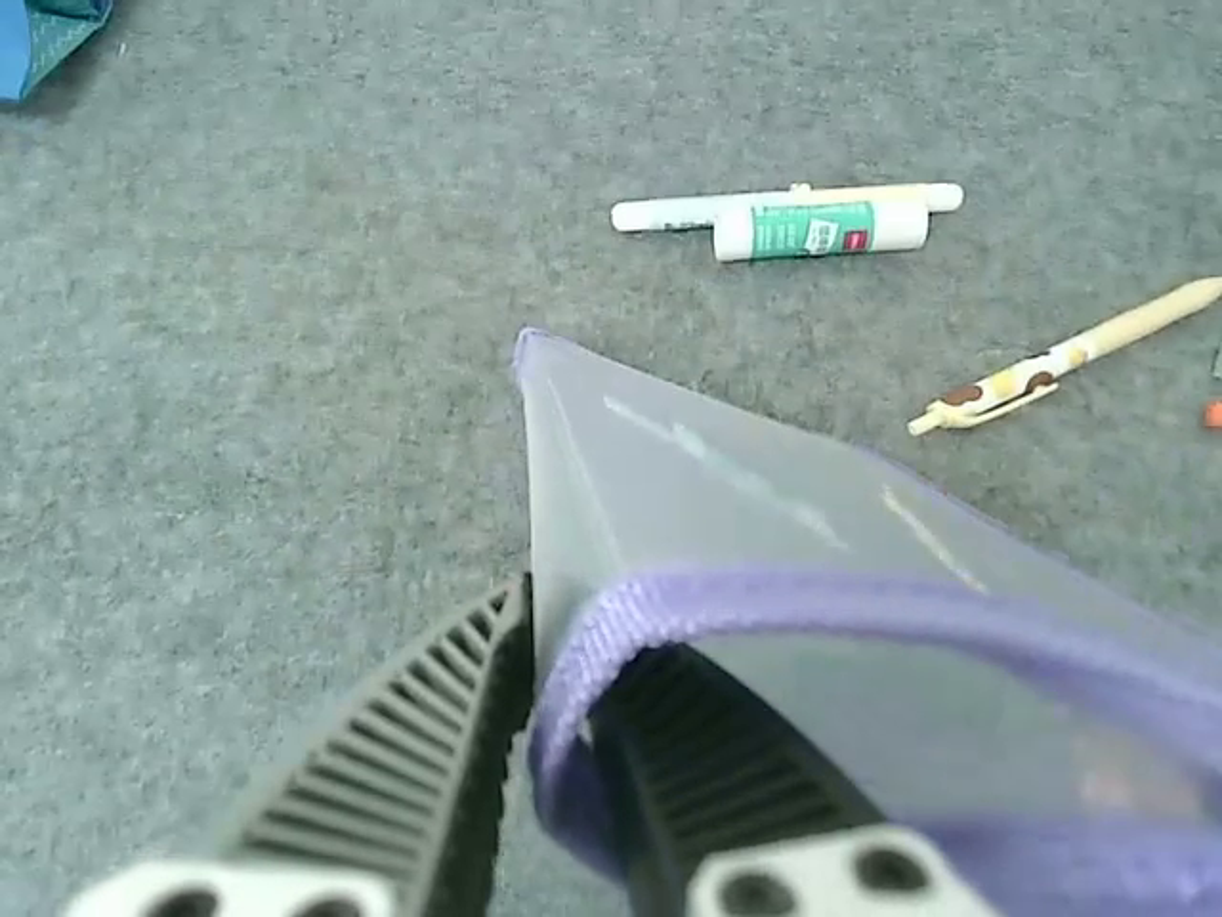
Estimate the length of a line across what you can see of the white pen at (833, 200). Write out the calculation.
Physical span: about 14.1 cm
Edges: (611, 216), (964, 191)
Span in pixels = sqrt((964 - 611)^2 + (216 - 191)^2) = 354 px
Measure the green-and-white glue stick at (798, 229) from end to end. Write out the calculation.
Physical span: about 8.1 cm
Edges: (715, 235), (929, 222)
Span in pixels = sqrt((929 - 715)^2 + (235 - 222)^2) = 214 px
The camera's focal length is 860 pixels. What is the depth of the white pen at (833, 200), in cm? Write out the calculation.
Distance = focal length * physical span / span in pixels = 860 * 14.1 / 354 = 34.3 cm
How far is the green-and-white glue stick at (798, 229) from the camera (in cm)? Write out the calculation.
Distance = focal length * physical span / span in pixels = 860 * 8.1 / 214 = 32.6 cm
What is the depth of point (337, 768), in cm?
8.9
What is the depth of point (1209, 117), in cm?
37.6
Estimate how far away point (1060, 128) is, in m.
0.373
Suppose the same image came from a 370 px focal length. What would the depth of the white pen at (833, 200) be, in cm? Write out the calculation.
Distance = focal length * physical span / span in pixels = 370 * 14.1 / 354 = 14.7 cm
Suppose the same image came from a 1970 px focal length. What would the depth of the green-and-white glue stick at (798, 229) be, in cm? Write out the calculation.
Distance = focal length * physical span / span in pixels = 1970 * 8.1 / 214 = 74.6 cm
